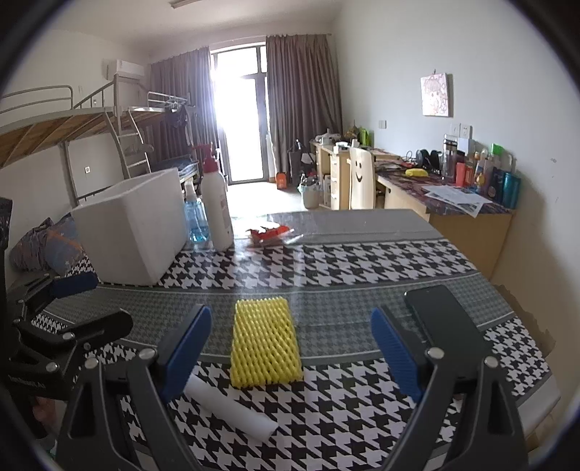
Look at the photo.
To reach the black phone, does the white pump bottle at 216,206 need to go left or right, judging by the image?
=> right
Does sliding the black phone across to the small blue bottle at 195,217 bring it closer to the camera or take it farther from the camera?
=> farther
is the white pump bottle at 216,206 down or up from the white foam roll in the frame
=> up
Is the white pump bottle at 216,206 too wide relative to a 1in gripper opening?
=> Yes
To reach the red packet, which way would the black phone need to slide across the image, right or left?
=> left
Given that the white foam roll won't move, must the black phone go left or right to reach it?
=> left
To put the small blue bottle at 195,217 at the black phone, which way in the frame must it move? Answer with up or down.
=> down
